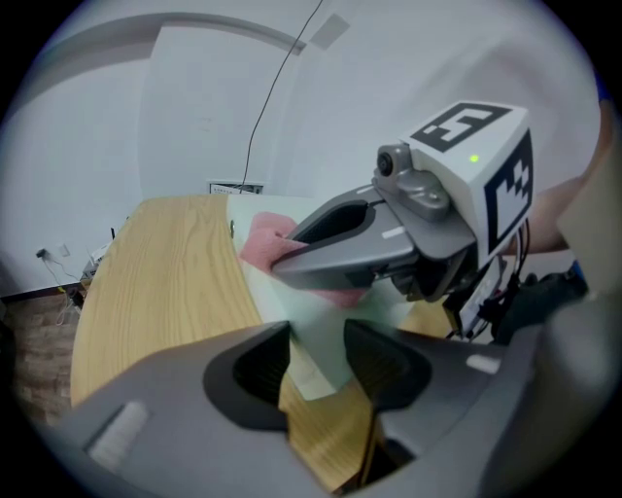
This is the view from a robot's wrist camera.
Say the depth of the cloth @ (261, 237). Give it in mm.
approx. 125 millimetres
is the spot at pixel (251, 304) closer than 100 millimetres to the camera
no
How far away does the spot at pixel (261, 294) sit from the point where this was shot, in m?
approx. 0.141 metres
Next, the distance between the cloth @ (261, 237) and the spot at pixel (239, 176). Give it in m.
approx. 0.742 metres
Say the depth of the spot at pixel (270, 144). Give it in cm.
approx. 64.2 centimetres
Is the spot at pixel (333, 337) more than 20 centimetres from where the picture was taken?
no
